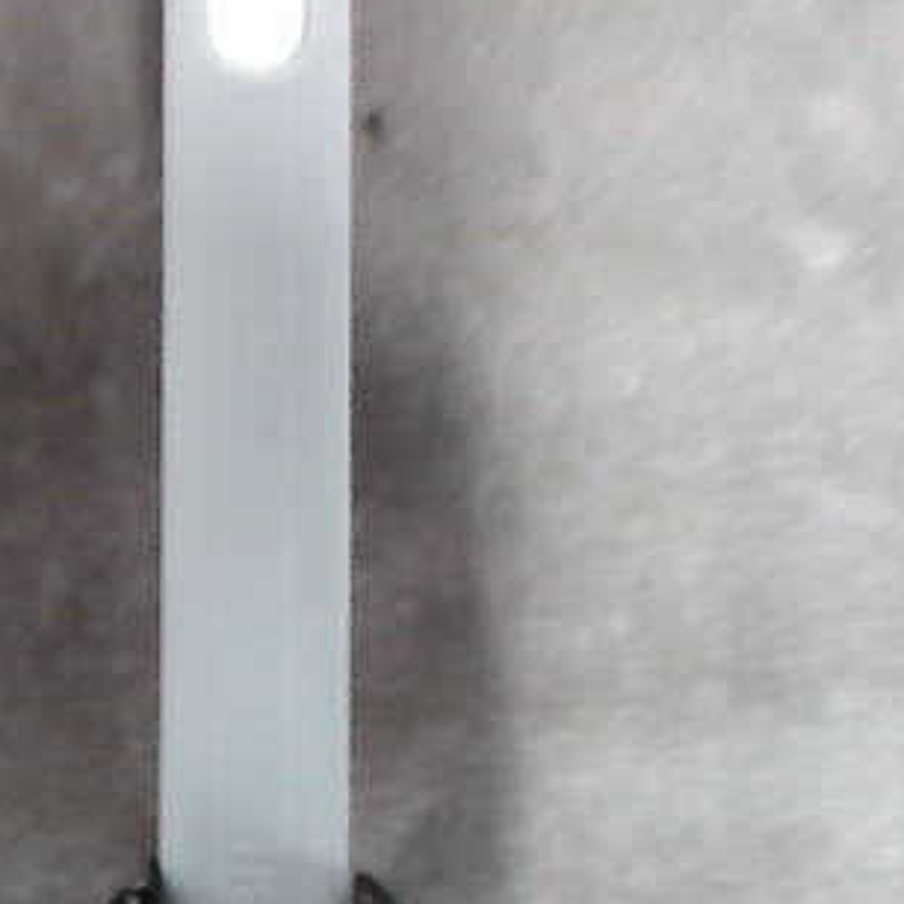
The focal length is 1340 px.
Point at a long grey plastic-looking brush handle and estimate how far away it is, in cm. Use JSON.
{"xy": [252, 621], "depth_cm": 11.6}
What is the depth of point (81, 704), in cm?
15.3
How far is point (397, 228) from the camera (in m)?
0.171
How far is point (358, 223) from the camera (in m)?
0.170
